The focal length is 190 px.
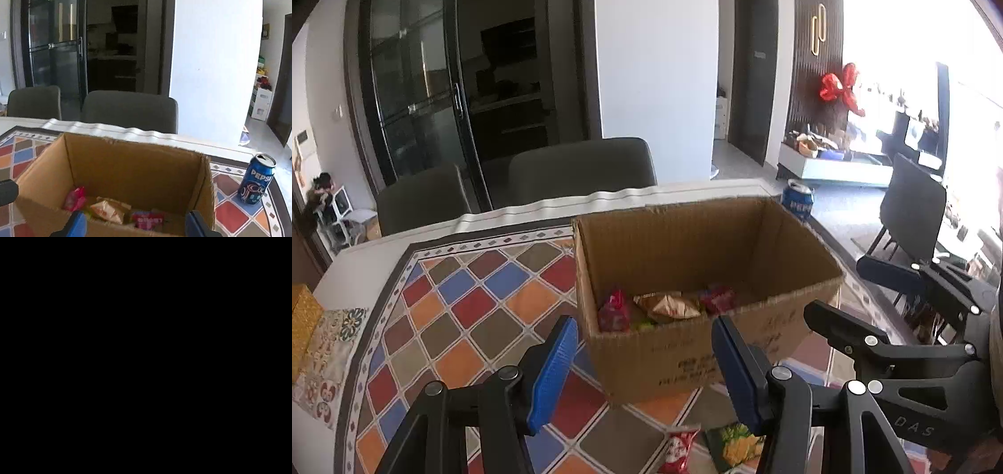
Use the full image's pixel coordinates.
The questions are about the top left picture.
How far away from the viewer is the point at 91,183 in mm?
324

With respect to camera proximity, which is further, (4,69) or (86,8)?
(4,69)

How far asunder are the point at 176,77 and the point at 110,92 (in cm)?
70.2

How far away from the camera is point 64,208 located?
11.51 inches

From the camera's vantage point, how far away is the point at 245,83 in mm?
1199

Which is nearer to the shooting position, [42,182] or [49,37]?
[42,182]

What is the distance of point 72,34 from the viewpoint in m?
1.464

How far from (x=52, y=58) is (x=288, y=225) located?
194.5cm

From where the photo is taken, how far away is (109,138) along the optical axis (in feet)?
0.934

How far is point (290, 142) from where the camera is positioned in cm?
203.4

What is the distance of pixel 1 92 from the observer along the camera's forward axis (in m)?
1.697

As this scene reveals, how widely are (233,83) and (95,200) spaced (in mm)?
1209

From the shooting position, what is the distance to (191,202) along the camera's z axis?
0.919 feet

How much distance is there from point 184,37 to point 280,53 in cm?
254.6

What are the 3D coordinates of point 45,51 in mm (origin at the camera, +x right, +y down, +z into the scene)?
(-925, -703, 1574)

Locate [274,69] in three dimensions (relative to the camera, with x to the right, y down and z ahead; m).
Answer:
(2.276, -1.018, 2.784)

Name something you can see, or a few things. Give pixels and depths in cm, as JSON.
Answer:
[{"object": "Pepsi can", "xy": [256, 179], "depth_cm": 32.7}]

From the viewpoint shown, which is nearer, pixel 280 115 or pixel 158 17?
pixel 158 17
